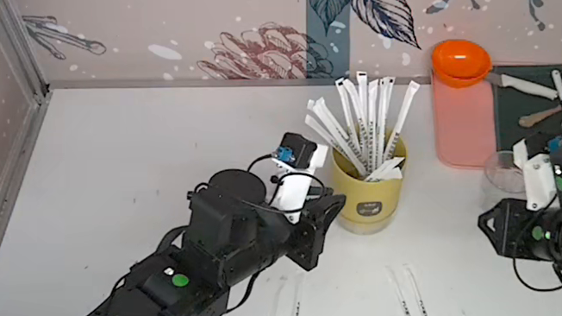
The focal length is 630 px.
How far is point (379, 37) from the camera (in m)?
1.219
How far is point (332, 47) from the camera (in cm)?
123.5
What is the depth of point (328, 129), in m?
0.913
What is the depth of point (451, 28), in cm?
121.4
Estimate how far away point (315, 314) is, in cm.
92.8
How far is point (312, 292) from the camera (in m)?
0.949
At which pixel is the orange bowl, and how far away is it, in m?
(455, 63), 1.214 m
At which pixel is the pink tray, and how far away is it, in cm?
(465, 119), 116.4 cm
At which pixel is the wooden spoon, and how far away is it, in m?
(526, 123), 1.152 m
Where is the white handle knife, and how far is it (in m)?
(506, 79), 1.217 m
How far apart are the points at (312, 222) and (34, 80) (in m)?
0.806
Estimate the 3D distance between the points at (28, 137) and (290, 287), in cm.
62.3
